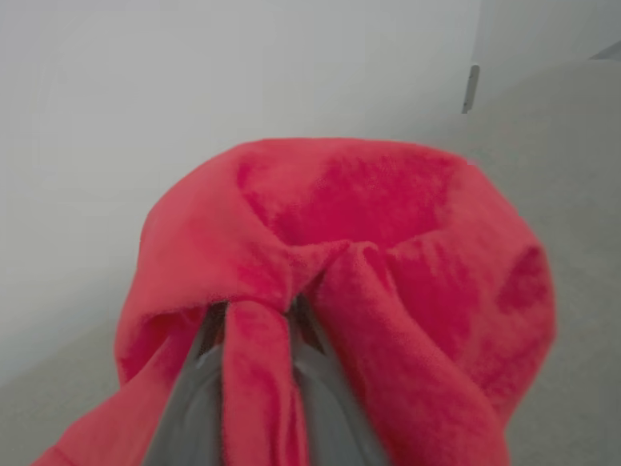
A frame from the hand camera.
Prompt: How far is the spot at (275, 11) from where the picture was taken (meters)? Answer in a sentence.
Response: Seen from the camera, the spot at (275, 11) lies at a depth of 0.440 m.

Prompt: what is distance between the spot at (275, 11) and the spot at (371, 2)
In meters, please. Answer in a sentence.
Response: The distance of the spot at (275, 11) from the spot at (371, 2) is about 0.138 m.

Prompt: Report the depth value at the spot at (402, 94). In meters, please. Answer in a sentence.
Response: The photo places the spot at (402, 94) at a depth of 0.636 m.

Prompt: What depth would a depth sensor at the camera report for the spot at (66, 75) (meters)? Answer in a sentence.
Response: The depth of the spot at (66, 75) is 0.355 m.

